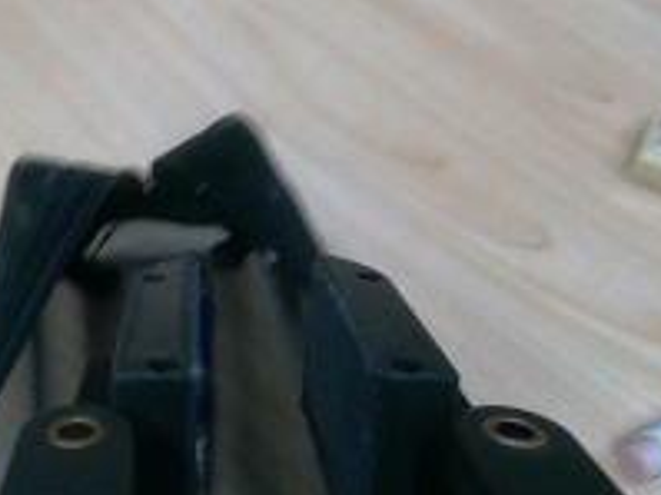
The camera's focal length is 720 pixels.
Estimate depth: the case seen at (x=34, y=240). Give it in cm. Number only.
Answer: 15.1
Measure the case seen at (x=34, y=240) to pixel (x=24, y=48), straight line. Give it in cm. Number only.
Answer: 14.2
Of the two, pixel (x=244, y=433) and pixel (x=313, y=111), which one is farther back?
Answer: pixel (x=313, y=111)
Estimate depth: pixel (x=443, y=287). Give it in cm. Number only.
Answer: 23.5
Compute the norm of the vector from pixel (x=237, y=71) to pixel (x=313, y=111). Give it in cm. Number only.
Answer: 3.3
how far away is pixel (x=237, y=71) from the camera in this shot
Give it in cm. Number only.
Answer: 26.6
